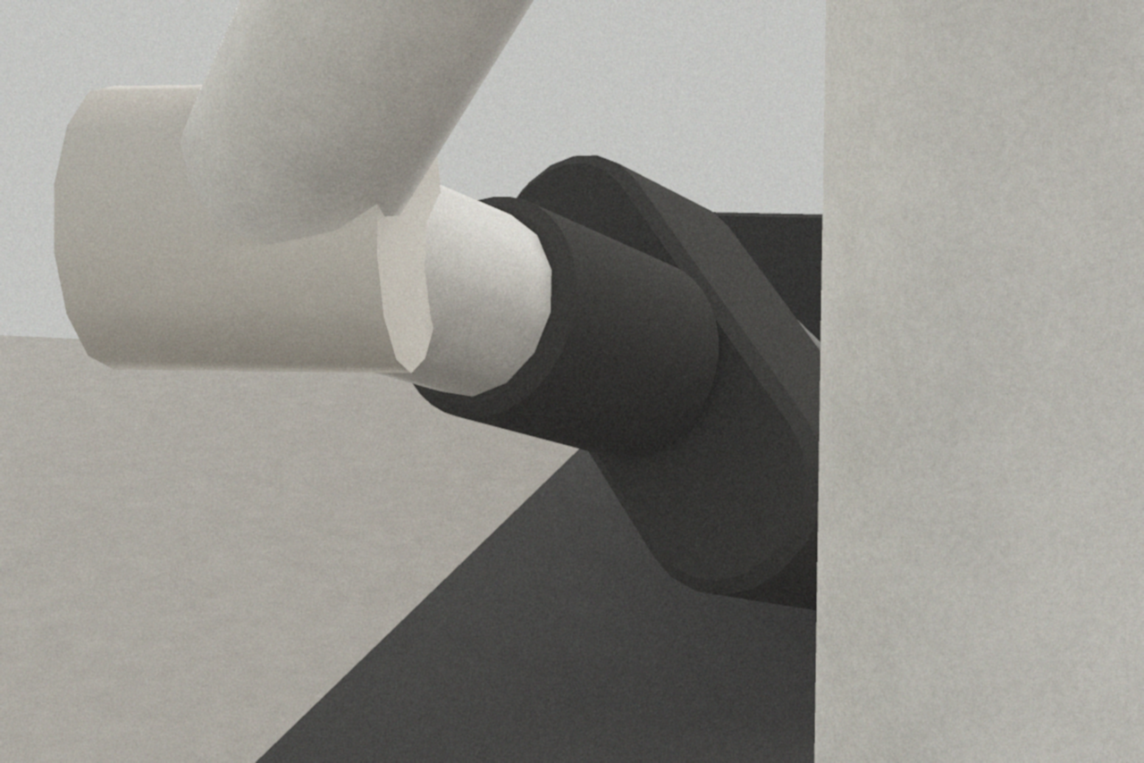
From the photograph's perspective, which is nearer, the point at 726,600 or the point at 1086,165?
the point at 1086,165

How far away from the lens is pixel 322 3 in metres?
0.28

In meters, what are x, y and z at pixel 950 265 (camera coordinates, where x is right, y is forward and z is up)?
(0.039, 0.175, 0.012)

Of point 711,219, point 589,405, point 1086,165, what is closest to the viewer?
point 1086,165

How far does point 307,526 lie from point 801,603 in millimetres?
3285

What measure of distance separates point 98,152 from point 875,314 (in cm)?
19.1

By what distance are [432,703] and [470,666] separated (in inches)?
1.67

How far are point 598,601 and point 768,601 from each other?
15.89 inches

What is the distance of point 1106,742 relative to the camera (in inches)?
7.12

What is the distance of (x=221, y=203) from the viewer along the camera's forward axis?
0.32 meters

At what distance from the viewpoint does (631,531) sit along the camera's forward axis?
95.5cm

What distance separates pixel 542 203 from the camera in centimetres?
48.7

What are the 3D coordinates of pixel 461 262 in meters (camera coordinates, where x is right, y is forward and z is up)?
(-0.023, 0.364, 0.025)

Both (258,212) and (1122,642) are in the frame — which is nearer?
(1122,642)

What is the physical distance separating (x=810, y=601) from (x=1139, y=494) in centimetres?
28.4

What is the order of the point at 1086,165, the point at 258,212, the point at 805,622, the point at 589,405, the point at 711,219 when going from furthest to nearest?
the point at 805,622 > the point at 711,219 > the point at 589,405 > the point at 258,212 > the point at 1086,165

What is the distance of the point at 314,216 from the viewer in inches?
12.26

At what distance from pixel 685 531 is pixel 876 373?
259 millimetres

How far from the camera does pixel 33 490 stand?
397.0cm

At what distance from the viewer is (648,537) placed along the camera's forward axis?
0.45 meters

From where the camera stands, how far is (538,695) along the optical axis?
2.429ft

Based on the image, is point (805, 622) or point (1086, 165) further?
point (805, 622)

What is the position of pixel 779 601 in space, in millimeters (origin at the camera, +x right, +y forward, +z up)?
(55, 452, -58)
